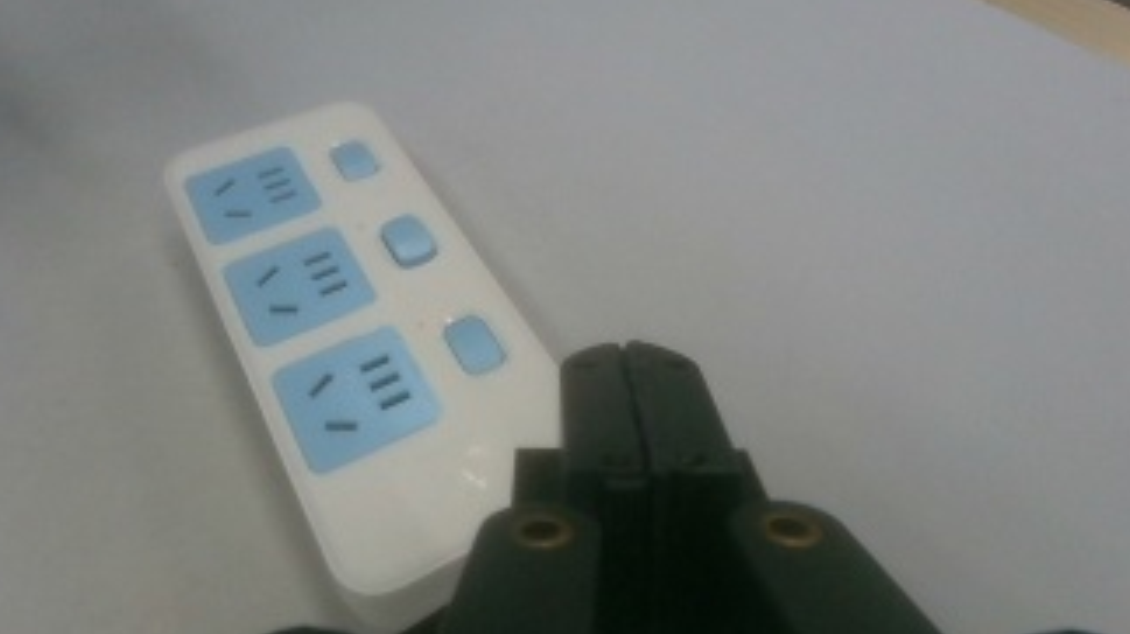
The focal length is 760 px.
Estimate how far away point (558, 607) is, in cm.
6.3
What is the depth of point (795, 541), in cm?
7.1
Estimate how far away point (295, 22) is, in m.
0.336
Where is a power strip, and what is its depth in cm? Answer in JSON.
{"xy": [393, 359], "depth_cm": 19.6}
